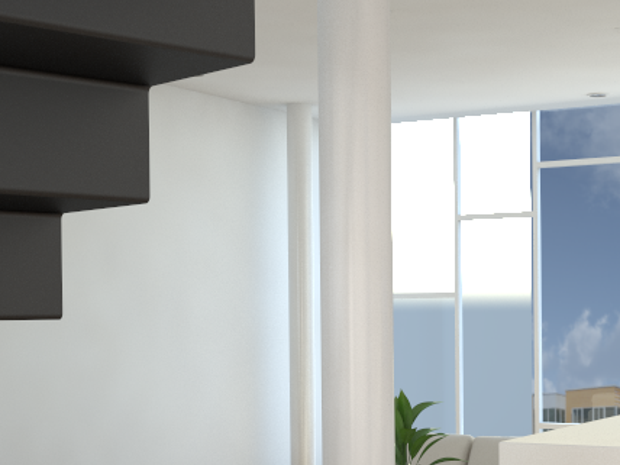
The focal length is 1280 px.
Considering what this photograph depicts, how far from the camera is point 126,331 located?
669 centimetres

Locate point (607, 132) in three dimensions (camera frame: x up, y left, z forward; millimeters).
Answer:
(602, -1788, 7654)

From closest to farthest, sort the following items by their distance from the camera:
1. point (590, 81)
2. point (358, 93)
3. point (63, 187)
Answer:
point (63, 187) < point (358, 93) < point (590, 81)

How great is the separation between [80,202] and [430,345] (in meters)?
6.51

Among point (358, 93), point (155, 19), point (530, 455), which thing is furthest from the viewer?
point (530, 455)

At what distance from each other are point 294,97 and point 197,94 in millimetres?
561

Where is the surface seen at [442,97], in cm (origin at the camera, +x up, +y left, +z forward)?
(77, -77, 742)

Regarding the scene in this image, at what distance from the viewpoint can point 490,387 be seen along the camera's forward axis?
314 inches

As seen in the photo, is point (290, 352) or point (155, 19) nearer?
point (155, 19)

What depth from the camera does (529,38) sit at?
582 centimetres

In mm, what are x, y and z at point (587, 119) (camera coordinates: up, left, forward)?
(685, -1679, 7728)

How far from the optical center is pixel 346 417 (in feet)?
8.35

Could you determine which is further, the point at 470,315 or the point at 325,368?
the point at 470,315

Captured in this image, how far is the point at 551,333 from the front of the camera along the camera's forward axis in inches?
306

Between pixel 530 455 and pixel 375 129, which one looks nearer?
pixel 375 129

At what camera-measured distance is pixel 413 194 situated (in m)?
8.36

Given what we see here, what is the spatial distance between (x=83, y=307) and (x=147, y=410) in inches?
27.9

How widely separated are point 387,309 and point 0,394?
148 inches

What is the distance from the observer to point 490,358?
26.2ft

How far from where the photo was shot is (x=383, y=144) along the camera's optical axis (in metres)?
2.60

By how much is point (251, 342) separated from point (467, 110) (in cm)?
194

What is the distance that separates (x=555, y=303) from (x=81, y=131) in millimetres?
6260

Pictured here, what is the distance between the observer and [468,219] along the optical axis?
810cm
